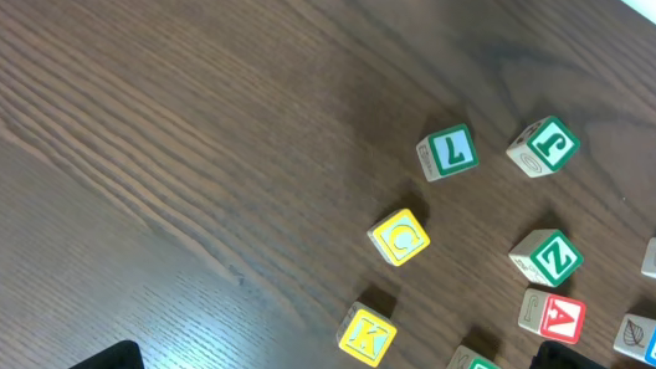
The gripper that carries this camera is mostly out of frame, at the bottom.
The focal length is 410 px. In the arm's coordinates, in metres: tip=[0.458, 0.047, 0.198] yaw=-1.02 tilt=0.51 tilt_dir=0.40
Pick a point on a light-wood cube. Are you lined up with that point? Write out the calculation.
Light-wood cube: at (546, 255)
Where the gripper would land: (310, 282)
Gap right in the picture: about 0.164 m
Gap up in the picture: about 0.021 m
Picture right, in the arm's axes = (cos(yaw), sin(yaw)) = (cos(-1.02), sin(-1.02)) = (0.523, -0.852)
Picture up, in the arm's axes = (-sin(yaw), cos(yaw)) = (0.852, 0.523)
Move = gap right * picture right + gap up * picture up = 0.164 * (0.523, -0.852) + 0.021 * (0.852, 0.523) = (0.104, -0.129) m
New position = tip + move = (0.458, 0.047) + (0.104, -0.129) = (0.562, -0.082) m
Length of the move = sqrt(0.104^2 + (-0.129)^2) = 0.166 m
Lined up (within 0.02 m)? 0.166 >= 0.02, so no
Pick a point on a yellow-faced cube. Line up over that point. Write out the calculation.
Yellow-faced cube: at (399, 236)
Where the gripper would land: (310, 282)
Gap right in the picture: about 0.060 m
Gap up in the picture: about 0.034 m
Picture right, in the arm's axes = (cos(yaw), sin(yaw)) = (cos(-1.02), sin(-1.02)) = (0.523, -0.852)
Picture up, in the arm's axes = (-sin(yaw), cos(yaw)) = (0.852, 0.523)
Move = gap right * picture right + gap up * picture up = 0.060 * (0.523, -0.852) + 0.034 * (0.852, 0.523) = (0.060, -0.033) m
New position = tip + move = (0.458, 0.047) + (0.060, -0.033) = (0.518, 0.014) m
Length of the move = sqrt(0.060^2 + (-0.033)^2) = 0.068 m
Lined up before moving (within 0.02 m)? 0.068 >= 0.02, so no
